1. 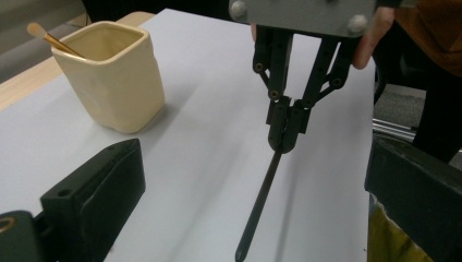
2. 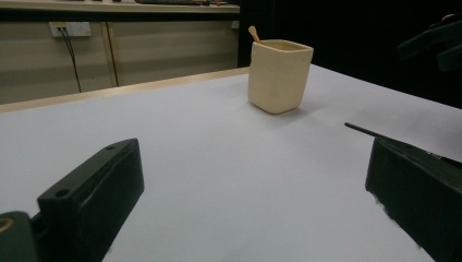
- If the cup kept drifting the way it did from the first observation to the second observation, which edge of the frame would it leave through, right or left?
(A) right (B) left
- A
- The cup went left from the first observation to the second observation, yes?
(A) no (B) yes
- A
